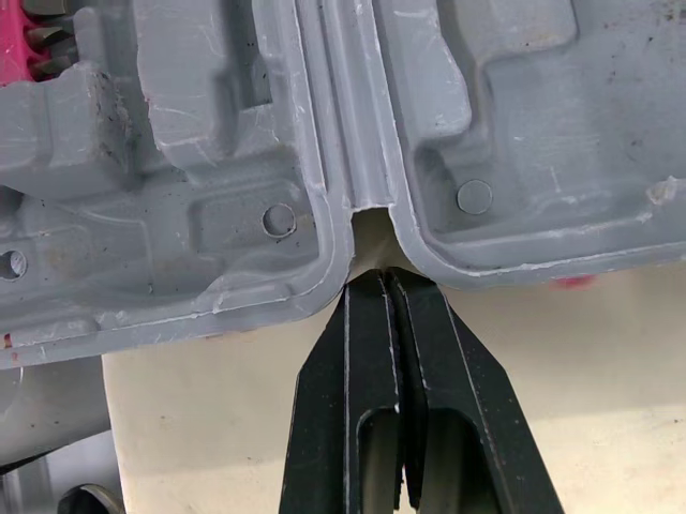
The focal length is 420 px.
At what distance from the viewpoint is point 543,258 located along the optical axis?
8.2 centimetres

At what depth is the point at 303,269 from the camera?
0.08 metres

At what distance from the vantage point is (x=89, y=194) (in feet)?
0.34

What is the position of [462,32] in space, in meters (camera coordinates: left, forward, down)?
(-0.026, 0.091, -0.050)

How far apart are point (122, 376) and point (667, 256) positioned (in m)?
0.12

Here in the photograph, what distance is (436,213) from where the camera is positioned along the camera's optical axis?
0.09 m

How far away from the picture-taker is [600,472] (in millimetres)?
97

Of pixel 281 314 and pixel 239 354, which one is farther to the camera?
pixel 239 354

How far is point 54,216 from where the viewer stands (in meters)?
0.11

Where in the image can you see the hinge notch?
(371,221)

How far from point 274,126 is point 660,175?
0.08 metres

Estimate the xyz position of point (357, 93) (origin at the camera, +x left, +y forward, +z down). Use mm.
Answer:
(-3, 84, -33)

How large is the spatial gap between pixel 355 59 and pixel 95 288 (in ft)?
0.26

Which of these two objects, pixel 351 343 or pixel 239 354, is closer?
pixel 351 343

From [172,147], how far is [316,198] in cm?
4.0

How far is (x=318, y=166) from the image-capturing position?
82 millimetres

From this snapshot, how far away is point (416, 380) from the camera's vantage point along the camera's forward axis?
0.06 m
